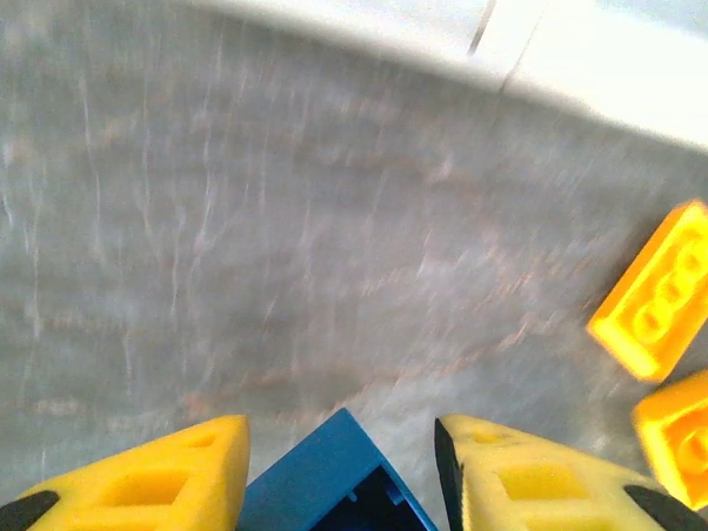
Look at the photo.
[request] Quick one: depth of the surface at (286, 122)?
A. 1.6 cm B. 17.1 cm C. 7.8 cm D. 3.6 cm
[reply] B.
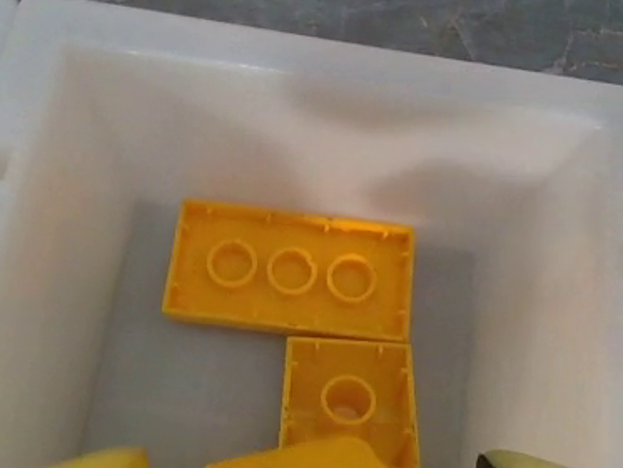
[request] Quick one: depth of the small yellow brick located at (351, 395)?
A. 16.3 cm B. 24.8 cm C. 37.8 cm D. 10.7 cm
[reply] A.
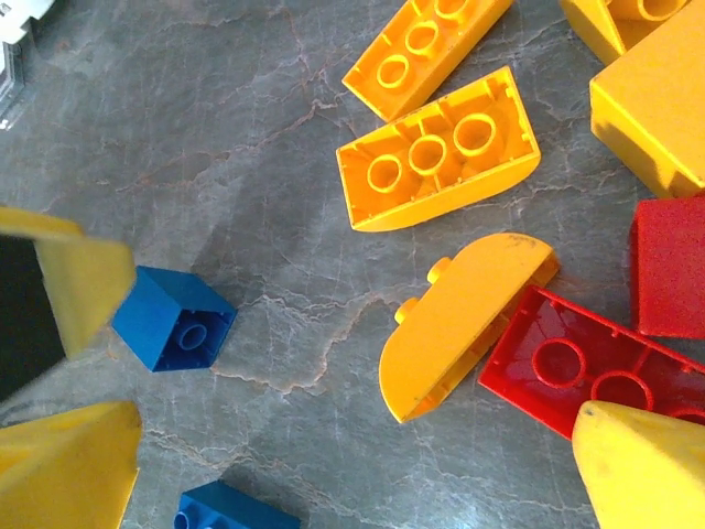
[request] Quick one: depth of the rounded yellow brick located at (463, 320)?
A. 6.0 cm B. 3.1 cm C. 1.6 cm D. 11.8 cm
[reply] D.
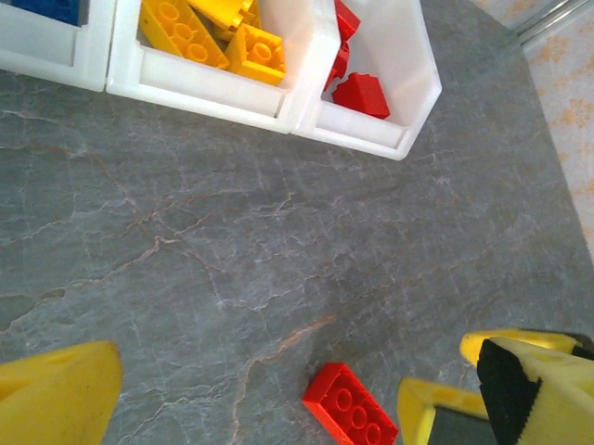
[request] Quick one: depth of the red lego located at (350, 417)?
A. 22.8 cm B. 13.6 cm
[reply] A.
